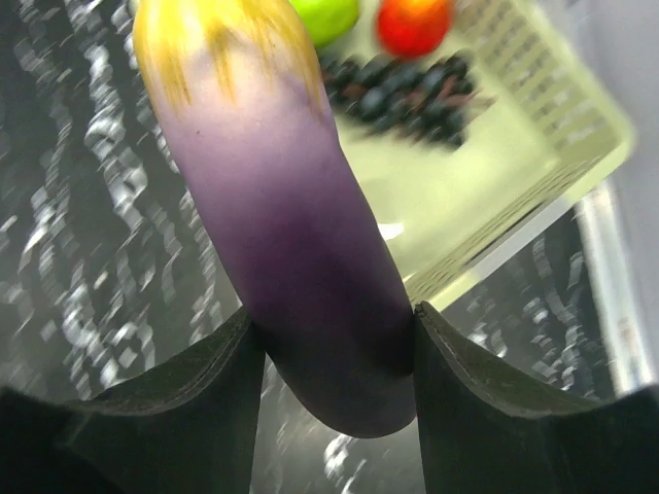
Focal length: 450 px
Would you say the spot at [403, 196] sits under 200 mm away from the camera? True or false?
False

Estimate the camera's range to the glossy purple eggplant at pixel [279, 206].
Approx. 89 mm

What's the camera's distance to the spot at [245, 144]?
Approx. 82 mm

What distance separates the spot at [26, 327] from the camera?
Approx. 374 mm

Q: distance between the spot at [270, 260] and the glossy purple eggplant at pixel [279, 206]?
Approx. 14 mm

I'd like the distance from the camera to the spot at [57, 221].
Approx. 378 mm

